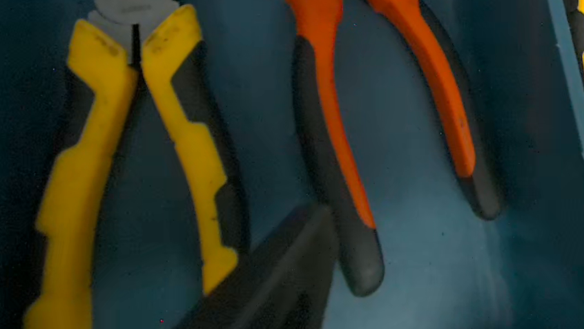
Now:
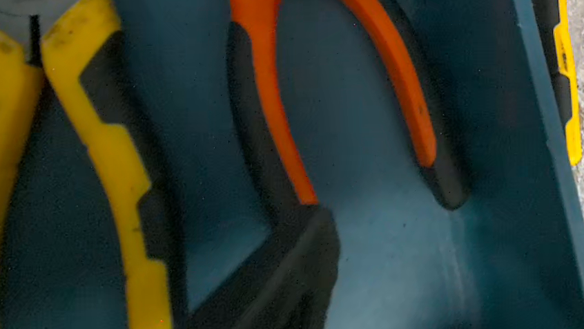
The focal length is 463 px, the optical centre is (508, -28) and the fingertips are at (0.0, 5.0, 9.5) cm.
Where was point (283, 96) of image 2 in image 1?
[341, 106]
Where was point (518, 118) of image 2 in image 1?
[553, 130]
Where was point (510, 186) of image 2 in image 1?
[543, 197]
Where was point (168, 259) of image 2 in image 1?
[238, 248]
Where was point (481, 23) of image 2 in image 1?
[520, 44]
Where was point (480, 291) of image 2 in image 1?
[512, 301]
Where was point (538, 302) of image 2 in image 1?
[573, 310]
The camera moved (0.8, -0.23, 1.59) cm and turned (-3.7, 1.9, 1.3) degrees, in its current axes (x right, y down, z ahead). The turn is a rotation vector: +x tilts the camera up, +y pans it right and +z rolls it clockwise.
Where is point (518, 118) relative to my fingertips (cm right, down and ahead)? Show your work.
Match in image 1: (553, 130)
Lens distortion: small
With the camera's turn undone = (553, 130) rotated by (3.7, -1.9, -1.3) degrees = (540, 96)
Parallax in x = 540 - 518 = 22 px
Pixels from centre = 540 - 508 = 32 px
Depth = (focal length * move right - pixels from centre * move ahead) / parallax = (463 * 0.8 - 32 * 1.59) / 22 = (370.4 - 50.88) / 22 = 319.52 / 22 = 14.5 cm
Right of the camera: about 0.3 cm
Down from the camera: about 4.3 cm
Offset = (right, down, depth) - fingertips = (0.3, 4.3, 14.5) - (0.0, 5.0, 9.5) = (0.3, -0.7, 5.0) cm
If I closed now, would that point be between the fingertips? no
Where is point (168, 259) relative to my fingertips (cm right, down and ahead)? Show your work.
Match in image 1: (238, 248)
Lens distortion: small
With the camera's turn undone = (238, 248) rotated by (3.7, -1.9, -1.3) degrees = (233, 220)
Parallax in x = 233 - 168 = 65 px
Pixels from centre = 233 - 508 = -275 px
Depth = (focal length * move right - pixels from centre * move ahead) / parallax = (463 * 0.8 - (-275) * 1.59) / 65 = (370.4 - (-437.25)) / 65 = 807.65 / 65 = 12.4 cm
Right of the camera: about -9.1 cm
Down from the camera: about 7.2 cm
Offset = (right, down, depth) - fingertips = (-9.1, 7.2, 12.4) - (0.0, 5.0, 9.5) = (-9.1, 2.2, 2.9) cm
If I closed now, would that point be between the fingertips? no
